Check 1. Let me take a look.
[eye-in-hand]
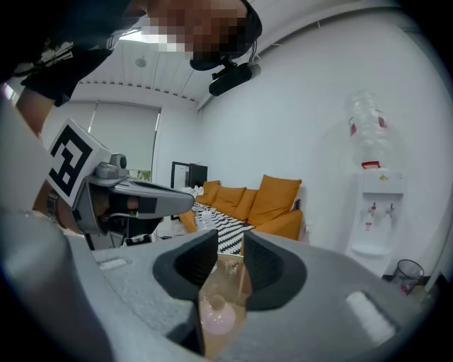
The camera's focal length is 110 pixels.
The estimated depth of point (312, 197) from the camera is seventy-nine centimetres.
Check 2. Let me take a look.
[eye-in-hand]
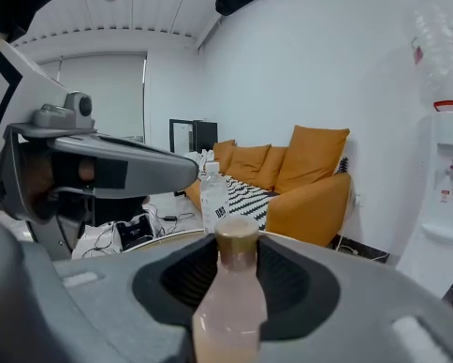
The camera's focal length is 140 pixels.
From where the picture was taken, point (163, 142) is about two hundred fifty-two centimetres away.
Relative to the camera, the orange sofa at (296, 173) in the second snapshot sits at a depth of eighty-four centimetres.
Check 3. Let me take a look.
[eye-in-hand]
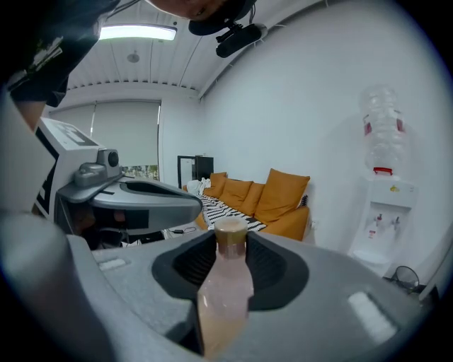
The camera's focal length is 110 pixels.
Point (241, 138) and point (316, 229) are one hundred forty-four centimetres apart.
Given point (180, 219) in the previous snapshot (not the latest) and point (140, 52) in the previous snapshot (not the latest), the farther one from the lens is point (140, 52) in the previous snapshot (not the latest).
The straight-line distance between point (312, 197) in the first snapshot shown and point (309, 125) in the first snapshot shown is sixty-seven centimetres.
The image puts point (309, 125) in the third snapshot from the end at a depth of eighty centimetres.
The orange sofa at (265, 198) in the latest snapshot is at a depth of one hundred centimetres.
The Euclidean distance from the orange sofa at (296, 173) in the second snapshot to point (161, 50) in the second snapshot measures three hundred twenty-nine centimetres.
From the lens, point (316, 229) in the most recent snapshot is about seventy-six centimetres away.
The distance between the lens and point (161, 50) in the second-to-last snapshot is one hundred ninety-eight centimetres.
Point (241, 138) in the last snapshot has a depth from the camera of one hundred fifty-one centimetres.
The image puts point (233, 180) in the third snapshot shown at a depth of one hundred fifty-five centimetres.
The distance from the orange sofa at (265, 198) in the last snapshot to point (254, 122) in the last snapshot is ninety-seven centimetres.
